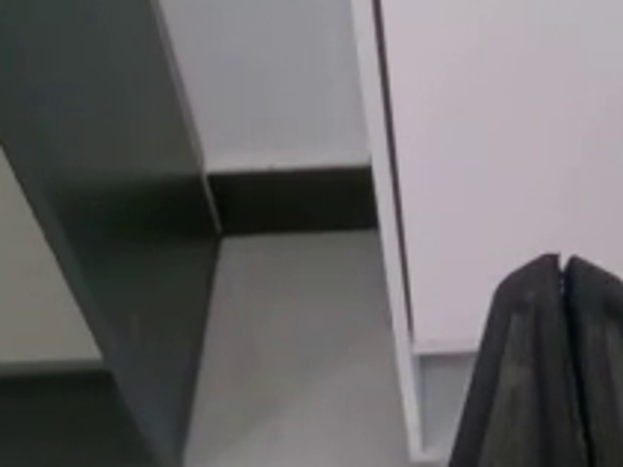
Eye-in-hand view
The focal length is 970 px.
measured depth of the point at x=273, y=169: 0.85 m
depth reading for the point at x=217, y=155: 0.85 m
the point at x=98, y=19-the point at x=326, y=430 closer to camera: the point at x=98, y=19
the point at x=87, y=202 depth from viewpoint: 0.59 m
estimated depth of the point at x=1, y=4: 0.50 m
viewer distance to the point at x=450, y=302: 0.57 m
